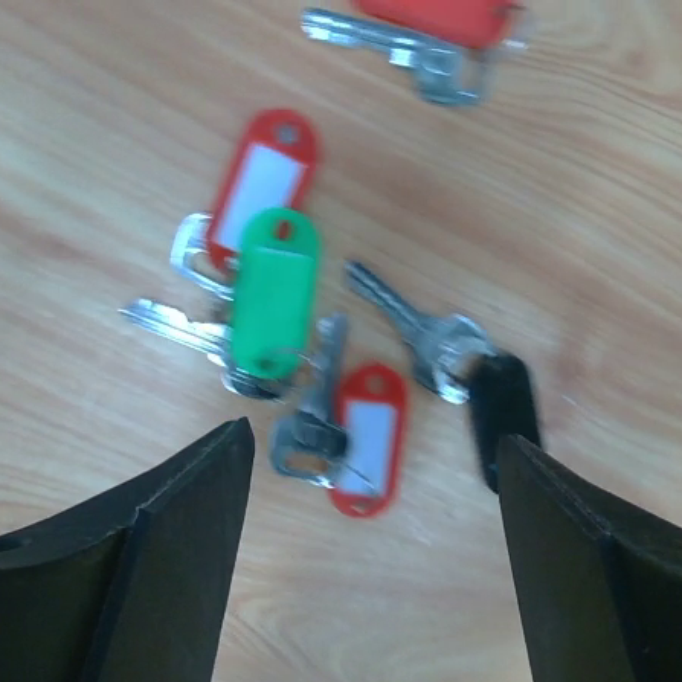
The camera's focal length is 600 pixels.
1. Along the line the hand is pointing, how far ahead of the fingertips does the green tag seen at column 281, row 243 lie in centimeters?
Still 5.4 cm.
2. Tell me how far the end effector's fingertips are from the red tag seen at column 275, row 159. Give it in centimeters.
8.4 cm.
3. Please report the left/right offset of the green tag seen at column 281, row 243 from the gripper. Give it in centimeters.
2.7 cm to the left, roughly.
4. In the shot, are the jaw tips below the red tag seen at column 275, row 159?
Yes.
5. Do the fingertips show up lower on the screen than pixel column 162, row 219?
Yes.
